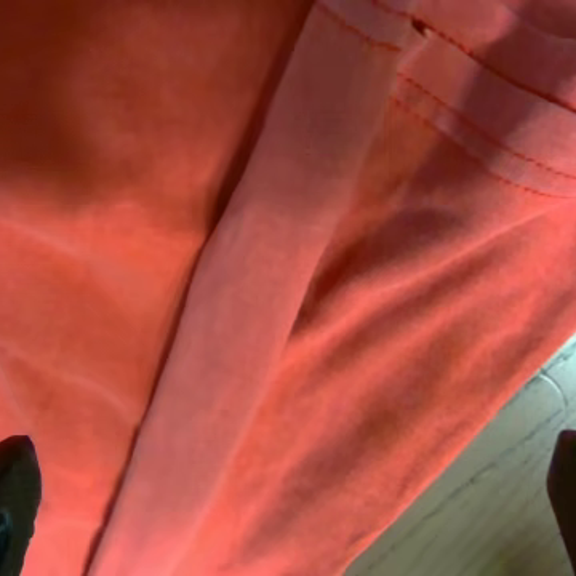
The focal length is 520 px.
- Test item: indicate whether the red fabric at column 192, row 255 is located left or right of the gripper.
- left
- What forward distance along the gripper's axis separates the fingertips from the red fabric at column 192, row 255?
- 8.1 centimetres
